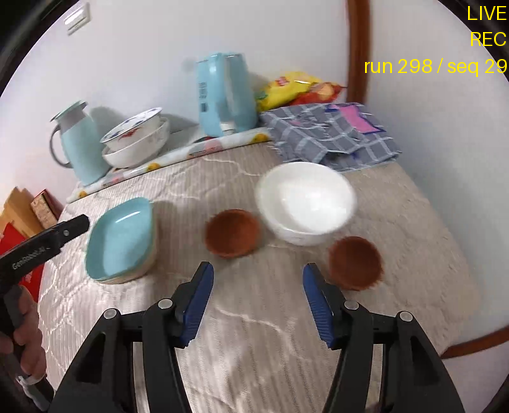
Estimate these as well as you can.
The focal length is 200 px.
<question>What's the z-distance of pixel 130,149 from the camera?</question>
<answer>about 33.5 centimeters</answer>
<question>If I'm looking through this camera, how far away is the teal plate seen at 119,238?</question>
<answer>about 26.9 centimeters</answer>
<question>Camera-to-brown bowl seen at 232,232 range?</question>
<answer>about 26.1 centimeters</answer>
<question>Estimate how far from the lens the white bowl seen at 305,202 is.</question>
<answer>about 27.5 centimeters</answer>
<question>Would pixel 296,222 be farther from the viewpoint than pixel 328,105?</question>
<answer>no</answer>
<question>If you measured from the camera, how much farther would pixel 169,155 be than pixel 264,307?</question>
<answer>about 17.7 centimeters</answer>
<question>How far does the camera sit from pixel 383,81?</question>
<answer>about 38.9 centimeters</answer>
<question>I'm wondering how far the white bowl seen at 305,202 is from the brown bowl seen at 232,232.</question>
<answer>about 11.3 centimeters</answer>
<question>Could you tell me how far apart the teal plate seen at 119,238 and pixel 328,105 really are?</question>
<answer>about 49.1 centimeters</answer>
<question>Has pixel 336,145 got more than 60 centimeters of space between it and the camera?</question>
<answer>no</answer>
